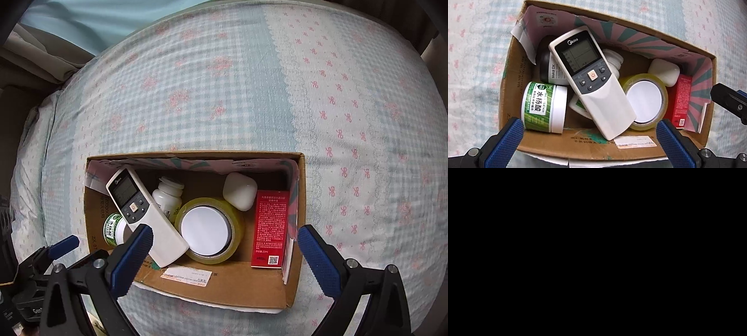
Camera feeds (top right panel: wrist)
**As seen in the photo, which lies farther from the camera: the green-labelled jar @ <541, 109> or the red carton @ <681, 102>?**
the red carton

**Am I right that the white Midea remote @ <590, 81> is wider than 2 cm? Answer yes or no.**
yes

